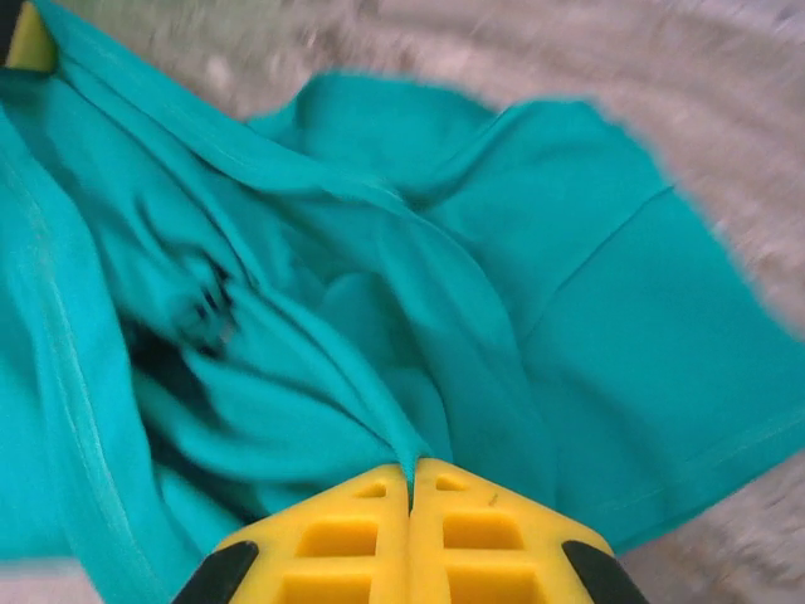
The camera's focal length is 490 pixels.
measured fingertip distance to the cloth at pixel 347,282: 13 cm
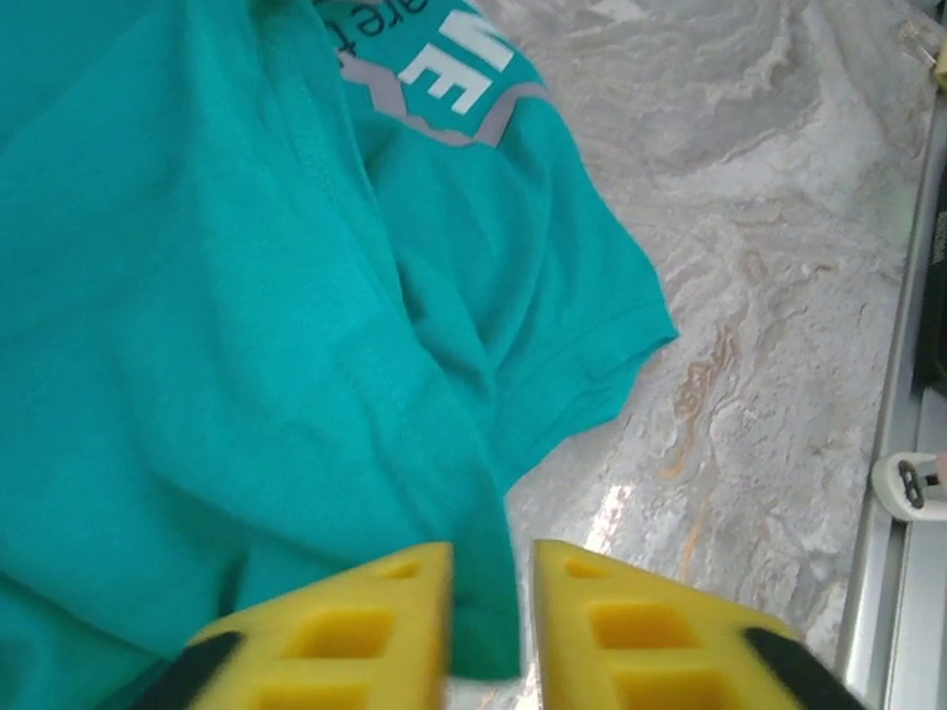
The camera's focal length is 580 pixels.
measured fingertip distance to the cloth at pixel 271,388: 6 cm
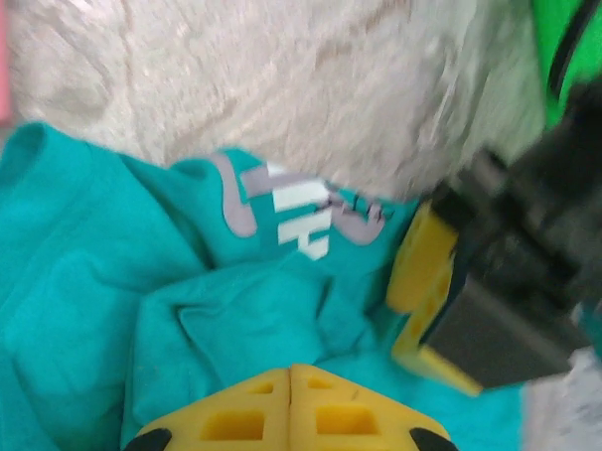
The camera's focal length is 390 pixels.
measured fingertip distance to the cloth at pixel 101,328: 7 cm
